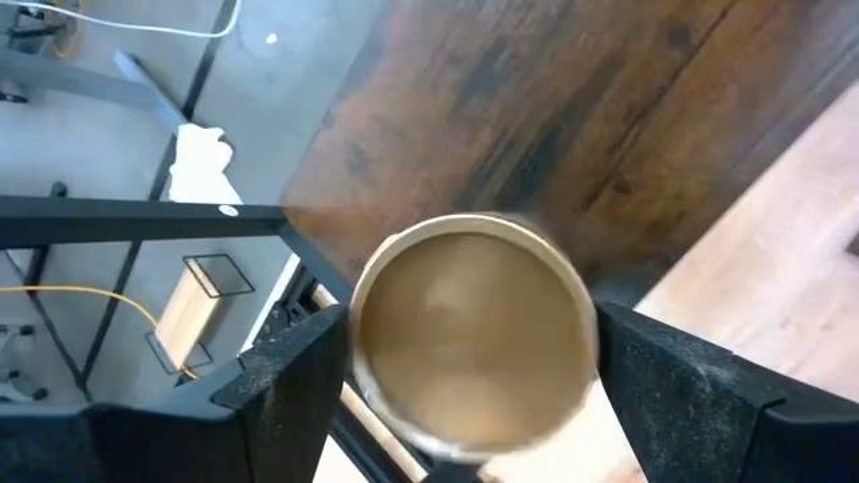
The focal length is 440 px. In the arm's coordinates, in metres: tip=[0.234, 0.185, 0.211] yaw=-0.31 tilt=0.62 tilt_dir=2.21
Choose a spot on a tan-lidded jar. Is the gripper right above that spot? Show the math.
Tan-lidded jar: pixel (470, 337)
Where the gripper would land: (472, 321)
Offset right in the image ≈ 0.001 m
Offset up in the image ≈ -0.003 m
Image right, in the arm's axes = (cos(yaw), sin(yaw)) = (cos(-0.31), sin(-0.31)) = (0.952, -0.305)
Image up, in the arm's axes = (-sin(yaw), cos(yaw)) = (0.305, 0.952)
Move = offset right * image right + offset up * image up = 0.001 * (0.952, -0.305) + (-0.003) * (0.305, 0.952) = (0.000, -0.003) m
New position = tip + move = (0.234, 0.185) + (0.000, -0.003) = (0.234, 0.182) m
Length of the move = sqrt(0.000^2 + (-0.003)^2) = 0.003 m
Lined up (within 0.02 m)? 0.003 < 0.02, so yes
